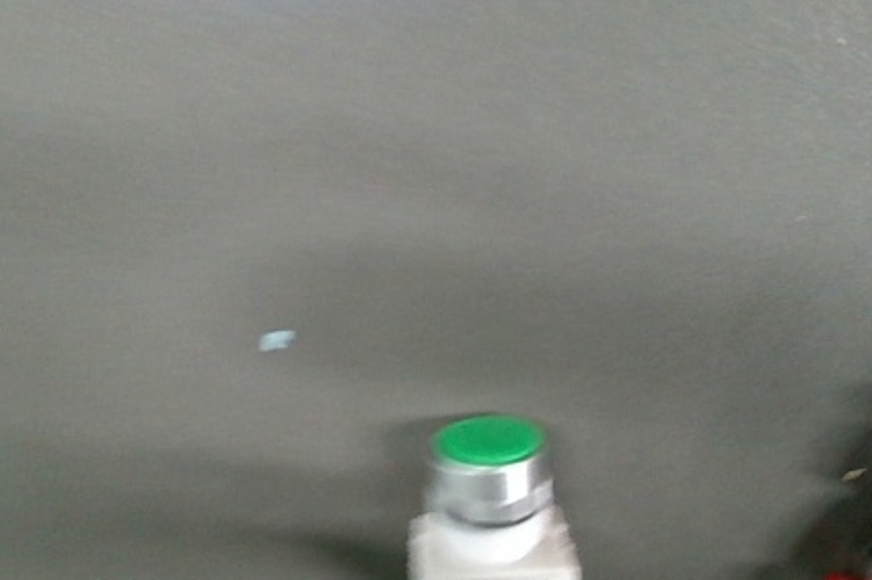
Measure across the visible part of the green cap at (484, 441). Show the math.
True size ~ 2.5 cm
Opposite edges: (434, 441), (543, 441)
Size in pixels = 543 - 434 = 109 px
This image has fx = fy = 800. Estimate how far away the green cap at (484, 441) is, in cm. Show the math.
Depth = focal length * true size / size in pixels = 800 * 2.5 / 109 = 18.3 cm
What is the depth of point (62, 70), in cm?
17.1
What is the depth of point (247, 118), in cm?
17.5
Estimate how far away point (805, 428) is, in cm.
20.0
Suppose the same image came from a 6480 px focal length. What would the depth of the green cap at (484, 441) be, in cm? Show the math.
Depth = focal length * true size / size in pixels = 6480 * 2.5 / 109 = 148.6 cm
